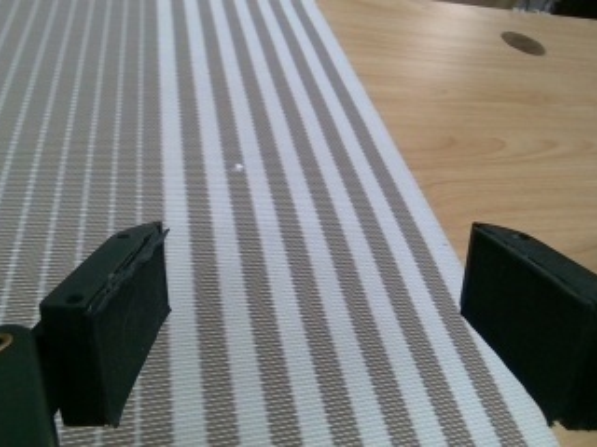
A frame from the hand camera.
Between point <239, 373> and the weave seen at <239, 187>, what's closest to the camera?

point <239, 373>

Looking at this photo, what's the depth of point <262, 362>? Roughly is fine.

approx. 16 cm

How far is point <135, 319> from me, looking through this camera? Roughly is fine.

approx. 8 cm

